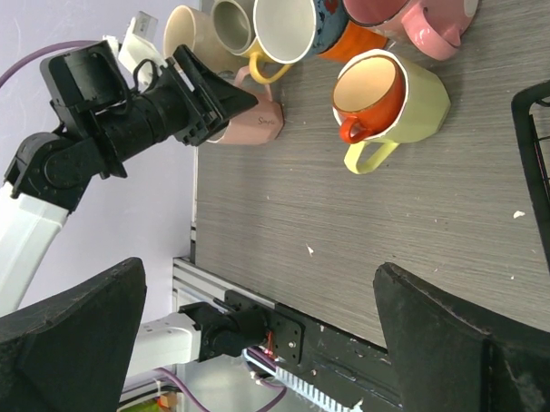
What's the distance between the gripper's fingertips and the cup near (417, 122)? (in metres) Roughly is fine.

0.29m.

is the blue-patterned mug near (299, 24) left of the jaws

No.

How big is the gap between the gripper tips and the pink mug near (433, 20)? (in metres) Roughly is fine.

0.31m.

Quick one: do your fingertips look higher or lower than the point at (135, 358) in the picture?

Higher.

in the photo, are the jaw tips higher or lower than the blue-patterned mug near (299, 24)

Lower.

